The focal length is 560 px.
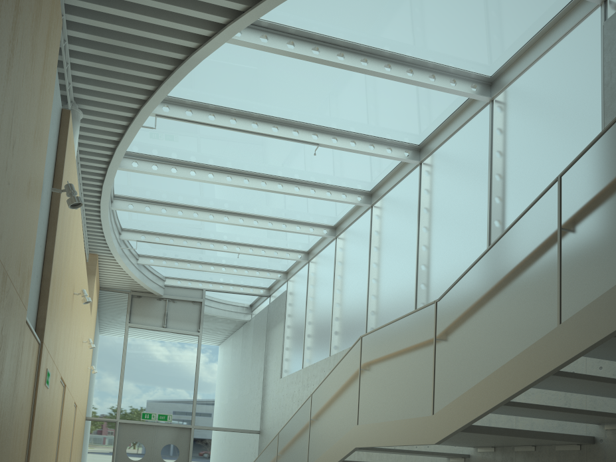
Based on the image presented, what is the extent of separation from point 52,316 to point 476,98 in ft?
18.8

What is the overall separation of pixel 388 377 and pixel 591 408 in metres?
1.86

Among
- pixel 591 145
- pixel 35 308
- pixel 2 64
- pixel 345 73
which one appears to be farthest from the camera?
pixel 345 73

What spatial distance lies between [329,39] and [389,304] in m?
4.01

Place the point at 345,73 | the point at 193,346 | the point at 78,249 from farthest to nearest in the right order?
the point at 193,346, the point at 345,73, the point at 78,249

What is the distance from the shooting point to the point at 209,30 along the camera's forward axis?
6309 millimetres

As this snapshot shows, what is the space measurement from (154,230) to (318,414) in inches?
277

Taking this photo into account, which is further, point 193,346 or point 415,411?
point 193,346

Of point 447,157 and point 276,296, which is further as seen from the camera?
point 276,296

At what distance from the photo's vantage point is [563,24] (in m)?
6.90

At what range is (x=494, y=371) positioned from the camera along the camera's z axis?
3941 millimetres

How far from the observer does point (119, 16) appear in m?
6.25

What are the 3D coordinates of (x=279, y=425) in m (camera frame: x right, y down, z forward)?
(-0.73, 4.78, 13.64)

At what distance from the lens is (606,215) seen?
3.43 meters

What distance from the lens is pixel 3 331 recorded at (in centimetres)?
294

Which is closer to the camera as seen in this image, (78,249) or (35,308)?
(35,308)

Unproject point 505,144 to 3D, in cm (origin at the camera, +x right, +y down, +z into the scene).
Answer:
(236, -98, 738)

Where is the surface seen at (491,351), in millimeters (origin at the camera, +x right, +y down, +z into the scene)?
(1340, 851, 4064)

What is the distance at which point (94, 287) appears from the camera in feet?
40.7

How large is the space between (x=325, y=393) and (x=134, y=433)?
9.33 m

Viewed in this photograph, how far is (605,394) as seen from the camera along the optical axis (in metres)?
4.20

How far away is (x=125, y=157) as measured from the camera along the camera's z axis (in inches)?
378

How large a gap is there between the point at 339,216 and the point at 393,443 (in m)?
7.27
